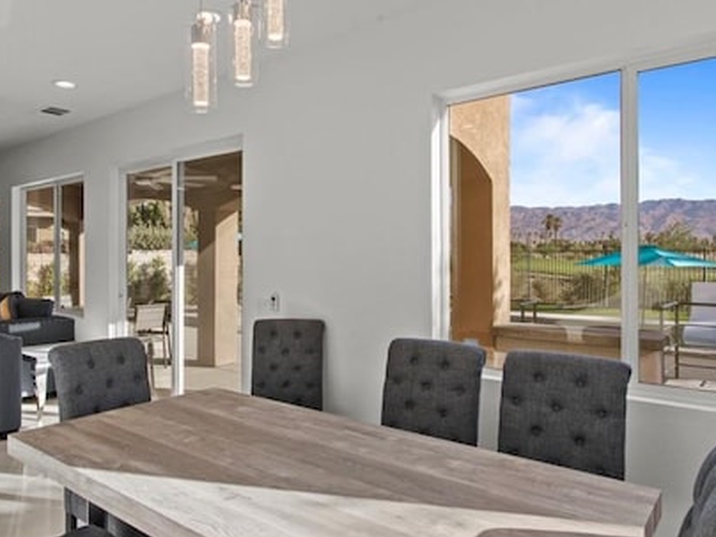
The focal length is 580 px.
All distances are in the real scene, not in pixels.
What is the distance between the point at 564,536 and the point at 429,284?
1828 millimetres

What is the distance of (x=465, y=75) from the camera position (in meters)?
2.95

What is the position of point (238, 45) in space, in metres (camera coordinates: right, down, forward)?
(-0.39, -0.72, 1.80)

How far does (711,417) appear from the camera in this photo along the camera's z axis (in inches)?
94.6

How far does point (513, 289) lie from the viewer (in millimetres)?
3113

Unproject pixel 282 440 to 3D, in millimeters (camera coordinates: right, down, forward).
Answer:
(-257, 572, 1923)

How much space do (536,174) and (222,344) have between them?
9.52 feet

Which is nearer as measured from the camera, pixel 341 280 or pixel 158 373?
pixel 341 280

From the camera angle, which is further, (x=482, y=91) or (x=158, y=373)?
(x=158, y=373)

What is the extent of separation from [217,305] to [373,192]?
2.04m

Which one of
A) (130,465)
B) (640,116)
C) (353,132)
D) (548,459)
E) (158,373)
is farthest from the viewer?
(158,373)

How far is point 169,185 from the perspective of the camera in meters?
4.83

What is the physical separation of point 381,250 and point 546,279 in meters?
0.86

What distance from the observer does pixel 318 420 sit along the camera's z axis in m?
2.16

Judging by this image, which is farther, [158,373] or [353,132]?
[158,373]

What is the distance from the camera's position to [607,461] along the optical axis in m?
2.10

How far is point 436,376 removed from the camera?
2.44m

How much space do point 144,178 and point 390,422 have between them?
12.0 feet

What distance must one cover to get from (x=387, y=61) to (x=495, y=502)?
2458mm

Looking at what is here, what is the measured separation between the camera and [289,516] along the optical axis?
1.36 metres

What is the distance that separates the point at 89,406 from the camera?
2352 millimetres

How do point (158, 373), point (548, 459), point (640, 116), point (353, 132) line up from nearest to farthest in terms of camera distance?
point (548, 459) → point (640, 116) → point (353, 132) → point (158, 373)

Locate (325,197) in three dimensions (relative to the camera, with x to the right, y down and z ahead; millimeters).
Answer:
(-209, -435, 3500)
